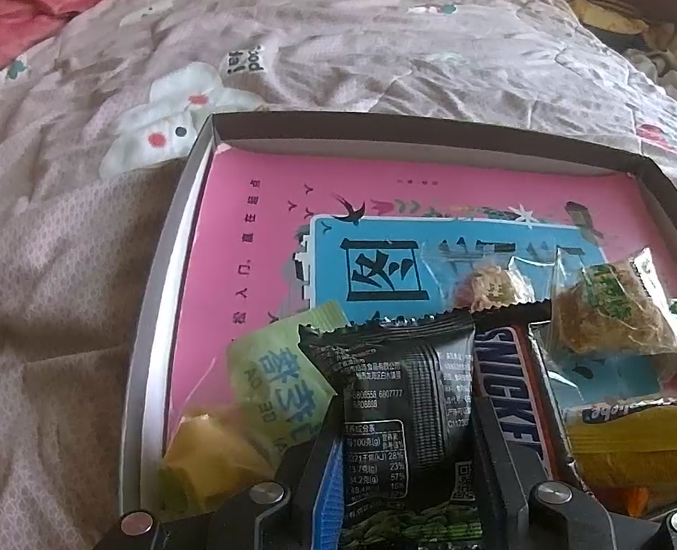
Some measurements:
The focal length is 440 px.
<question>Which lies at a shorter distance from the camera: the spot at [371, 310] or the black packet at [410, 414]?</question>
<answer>the black packet at [410, 414]</answer>
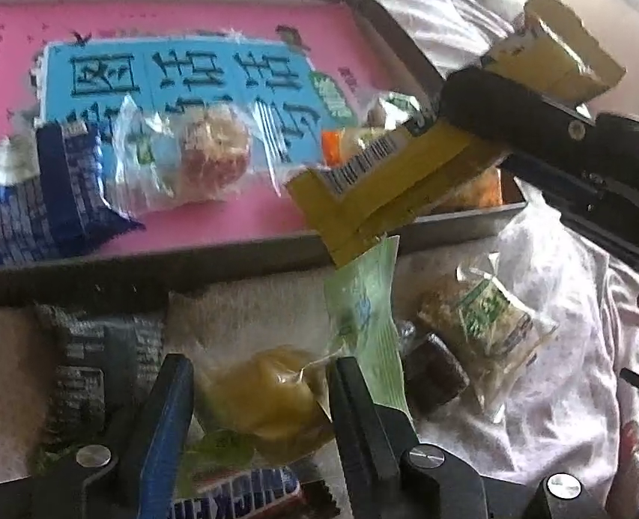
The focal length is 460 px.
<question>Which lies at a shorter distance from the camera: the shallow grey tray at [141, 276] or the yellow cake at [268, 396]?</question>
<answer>the yellow cake</answer>
